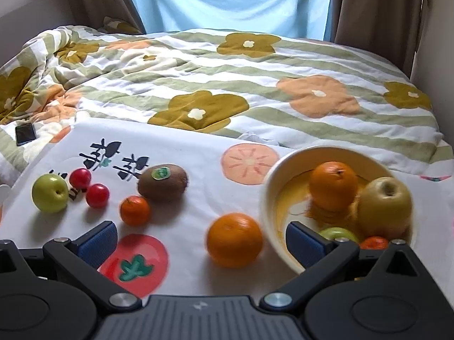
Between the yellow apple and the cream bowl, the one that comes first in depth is the yellow apple.
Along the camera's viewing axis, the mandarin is 8 inches out.
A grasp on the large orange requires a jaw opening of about 2 inches.
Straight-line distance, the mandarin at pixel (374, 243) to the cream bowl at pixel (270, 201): 5 inches.
